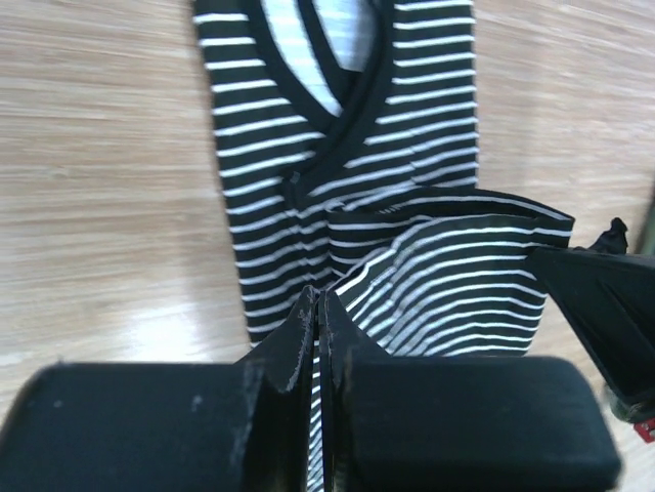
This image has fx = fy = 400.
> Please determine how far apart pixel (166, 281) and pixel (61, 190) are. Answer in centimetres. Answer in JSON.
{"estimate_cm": 6.0}
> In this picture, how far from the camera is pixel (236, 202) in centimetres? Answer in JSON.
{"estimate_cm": 20.1}
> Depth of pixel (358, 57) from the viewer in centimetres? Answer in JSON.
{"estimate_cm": 21.7}
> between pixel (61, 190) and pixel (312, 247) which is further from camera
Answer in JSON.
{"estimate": "pixel (312, 247)"}
